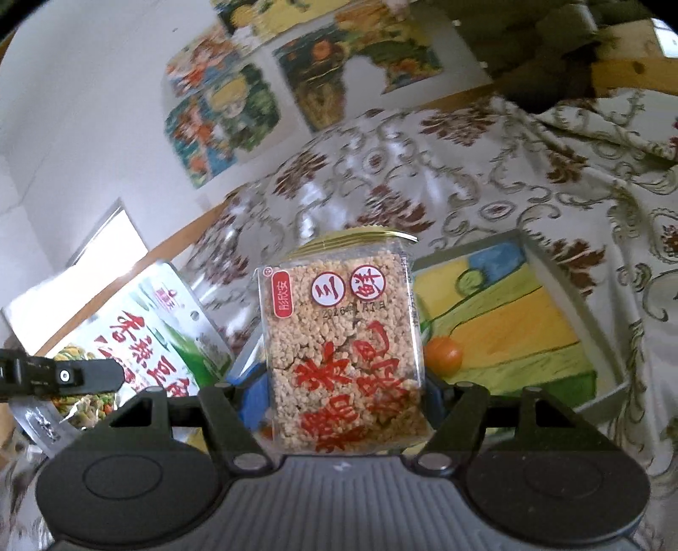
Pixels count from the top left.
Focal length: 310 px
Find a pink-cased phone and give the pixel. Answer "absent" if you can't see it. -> absent
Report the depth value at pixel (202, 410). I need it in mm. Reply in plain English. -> The camera sees pixel (202, 410) at a depth of 77 mm.
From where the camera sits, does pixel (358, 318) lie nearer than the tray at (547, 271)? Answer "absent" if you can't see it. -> yes
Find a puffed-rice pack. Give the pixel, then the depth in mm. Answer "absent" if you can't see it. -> (343, 356), 124 mm
